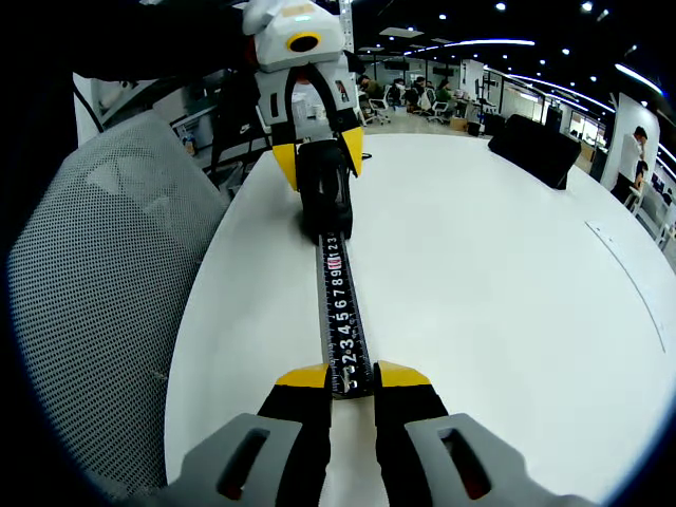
Estimate the distance between the camera and the case @ (x=324, y=194). Use inches. Just the number.
7.2
How far off is the blade @ (x=340, y=311) from whoever took this picture? Use inches. Just the number.
5.6
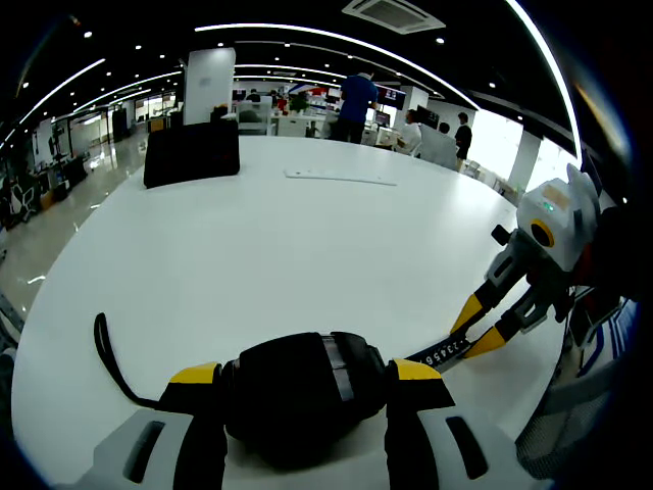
Estimate the distance between the camera and the black tape measure case @ (x=306, y=393). Use inches. Just the number.
2.6
How far off is the point at (x=379, y=120) from whoever took this picture? Use inches. Just the number.
125.2
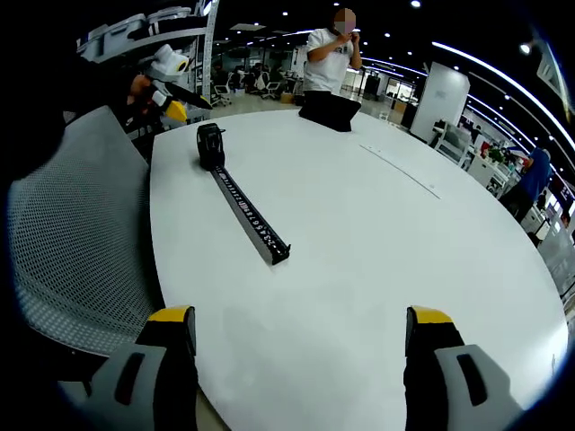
Estimate the distance between the camera and the point at (x=287, y=288). Use inches. Just the number.
8.0
How far off is the point at (x=214, y=144) from whoever took this picture? Use inches. Just the number.
12.7
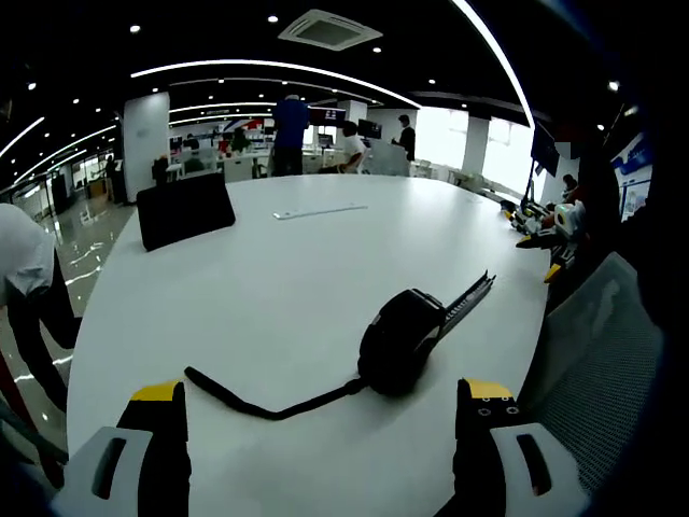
Estimate the distance between the camera and the tape measure @ (x=401, y=338). Use inches. Just the number.
6.6
How far off is the point at (x=487, y=358) from whoever took this picture? Use inches. Just the number.
8.8
